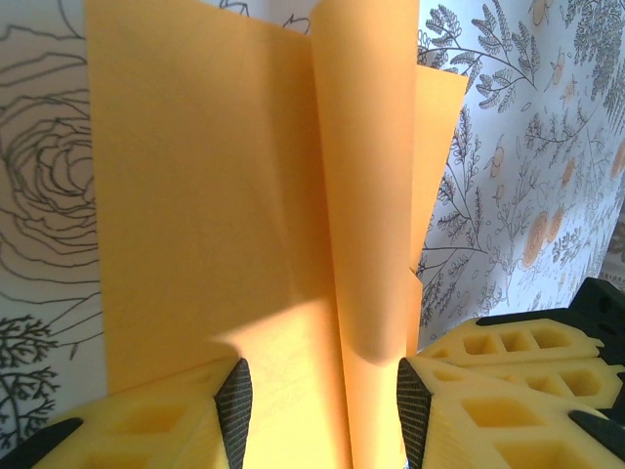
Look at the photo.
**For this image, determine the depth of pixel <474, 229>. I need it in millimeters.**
171 millimeters

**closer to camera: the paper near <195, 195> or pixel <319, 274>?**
The paper near <195, 195>

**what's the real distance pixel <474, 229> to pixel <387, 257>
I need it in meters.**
0.100 meters

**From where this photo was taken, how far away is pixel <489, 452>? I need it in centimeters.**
5.3 centimeters

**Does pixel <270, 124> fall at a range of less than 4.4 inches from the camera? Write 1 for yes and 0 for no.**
1

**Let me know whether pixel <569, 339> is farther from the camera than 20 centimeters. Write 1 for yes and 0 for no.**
0

